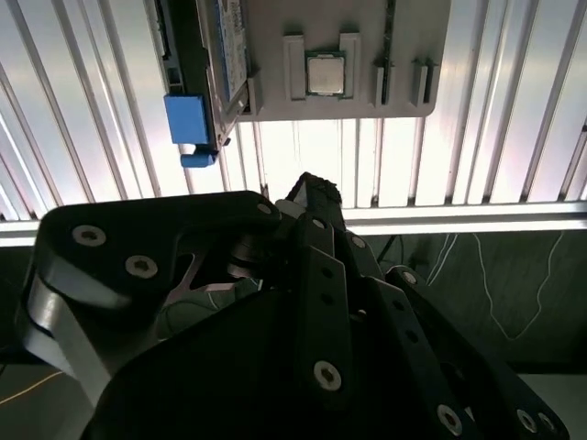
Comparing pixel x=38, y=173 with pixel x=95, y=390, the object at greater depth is pixel x=38, y=173.
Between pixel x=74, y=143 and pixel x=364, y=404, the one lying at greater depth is pixel x=74, y=143.
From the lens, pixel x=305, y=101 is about 0.333 metres away.
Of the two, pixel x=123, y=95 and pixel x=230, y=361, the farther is pixel x=123, y=95.
